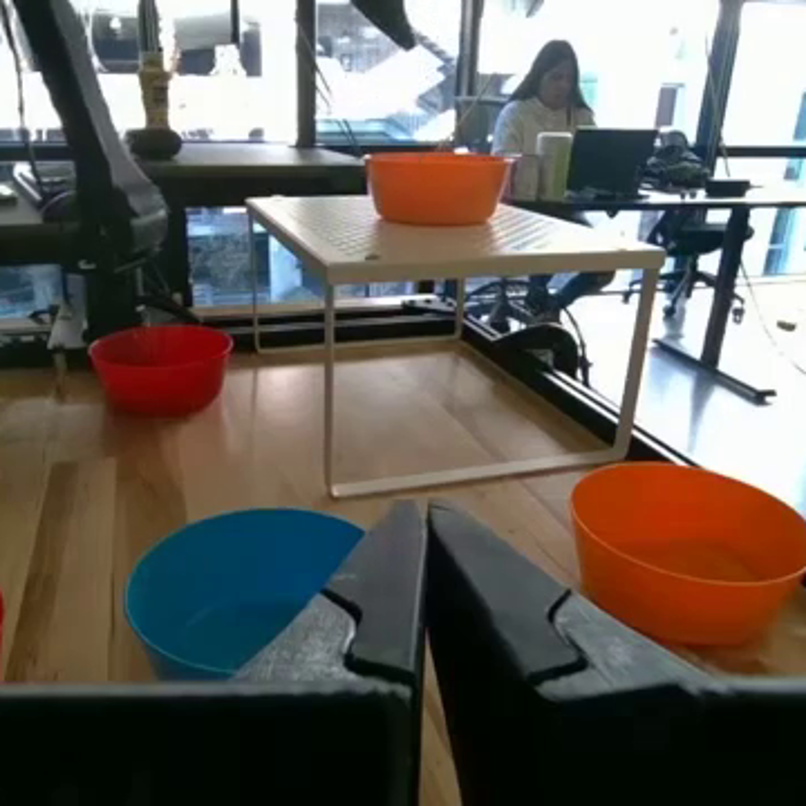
Is it an upward or downward move in the gripper's image to point at the orange bowl at (697, 551)? For the jaws to point directly at the orange bowl at (697, 551), the camera frame direction is down.
Say whether the arm needs to shift left or right to align with the orange bowl at (697, 551). To line up with the orange bowl at (697, 551), the gripper must shift right.
Quick one: lateral offset from the jaws to the blue bowl at (229, 578)? To be in line with the blue bowl at (229, 578), the fingertips should slide 7.8 cm left.
Along the approach direction, how far is the blue bowl at (229, 578) past the fingertips? Projected onto the approach axis, the distance from the fingertips to the blue bowl at (229, 578) comes to 22.3 cm.
Tell me whether the jaws would still fall short of the orange bowl at (697, 551) once pushed 57 cm along their axis. Answer yes or no. no
